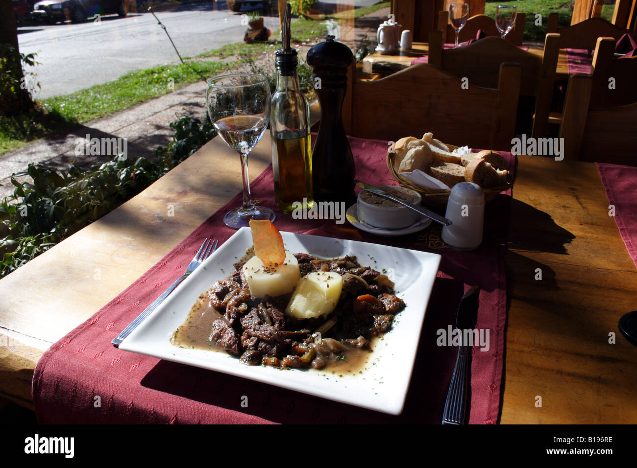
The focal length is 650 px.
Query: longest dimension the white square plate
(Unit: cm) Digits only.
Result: 27.4
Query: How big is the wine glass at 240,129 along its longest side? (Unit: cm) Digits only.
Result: 19.2
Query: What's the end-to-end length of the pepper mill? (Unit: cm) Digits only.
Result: 22.9
